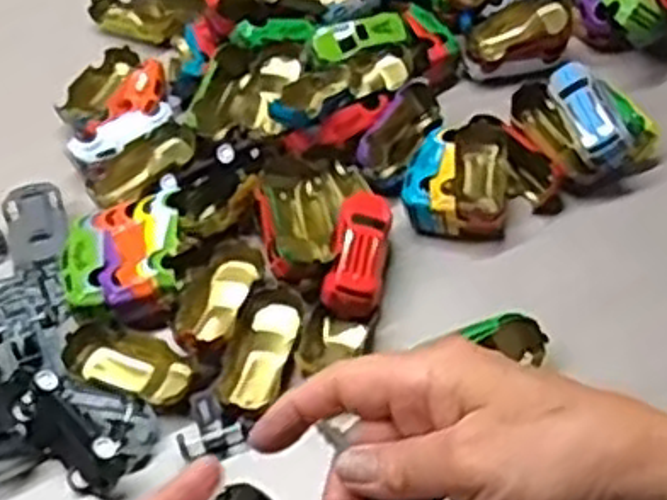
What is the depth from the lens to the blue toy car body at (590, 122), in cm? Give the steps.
Edge pixels: (564, 64), (617, 168)
Actual size across the view ≈ 6.3 cm
Apparent size = √((617 - 564)² + (168 - 64)²) = 117 px
Focal length ≈ 960 px
Depth = focal length · actual size / apparent size = 960 · 6.3 / 117 = 51.7 cm
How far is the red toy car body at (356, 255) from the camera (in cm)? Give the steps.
Edge pixels: (376, 193), (344, 320)
Actual size across the view ≈ 6.6 cm
Apparent size = √((376 - 344)² + (320 - 193)²) = 131 px
Depth = focal length · actual size / apparent size = 960 · 6.6 / 131 = 48.4 cm
